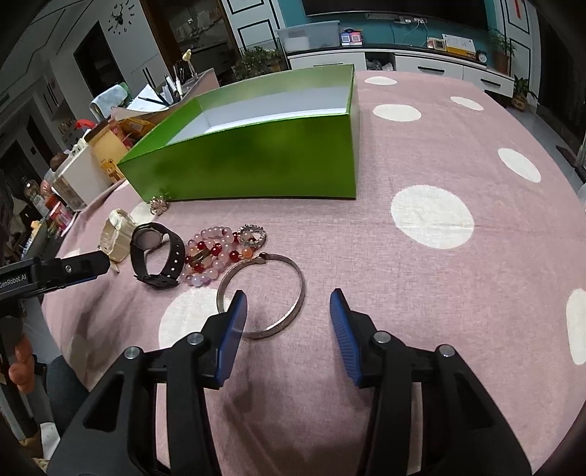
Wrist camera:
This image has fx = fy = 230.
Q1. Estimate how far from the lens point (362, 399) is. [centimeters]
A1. Around 9.2 centimeters.

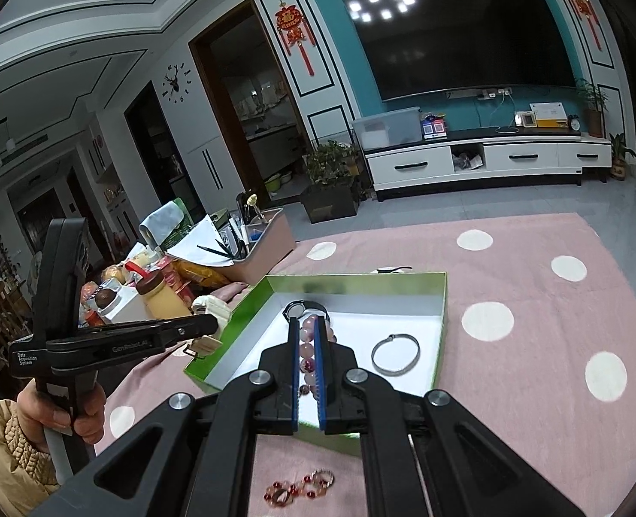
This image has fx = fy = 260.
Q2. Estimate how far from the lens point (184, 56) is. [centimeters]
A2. Around 192.5 centimeters.

